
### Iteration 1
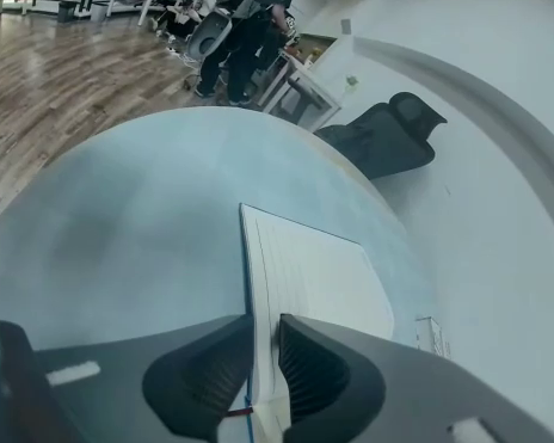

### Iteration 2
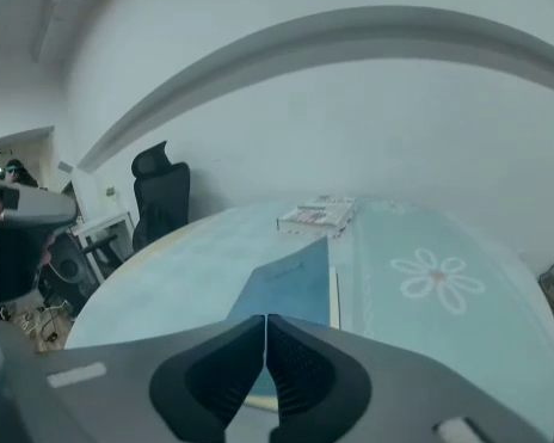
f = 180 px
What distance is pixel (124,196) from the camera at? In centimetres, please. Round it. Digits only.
149
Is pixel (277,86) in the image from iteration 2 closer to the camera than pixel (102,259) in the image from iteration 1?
no
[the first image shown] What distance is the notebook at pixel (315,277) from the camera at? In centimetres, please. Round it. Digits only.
17
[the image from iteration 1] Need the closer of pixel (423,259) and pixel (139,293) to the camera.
pixel (139,293)
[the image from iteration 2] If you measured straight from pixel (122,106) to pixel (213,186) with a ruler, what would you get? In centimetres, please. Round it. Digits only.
93
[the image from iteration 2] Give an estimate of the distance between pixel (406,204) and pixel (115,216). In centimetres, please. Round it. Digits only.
221
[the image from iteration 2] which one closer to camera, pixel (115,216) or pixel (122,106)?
pixel (122,106)
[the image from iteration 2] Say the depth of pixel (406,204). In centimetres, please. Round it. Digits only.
54
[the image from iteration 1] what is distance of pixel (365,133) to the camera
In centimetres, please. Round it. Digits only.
74
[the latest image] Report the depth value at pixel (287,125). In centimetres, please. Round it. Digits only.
78
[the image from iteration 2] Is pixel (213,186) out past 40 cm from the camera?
yes
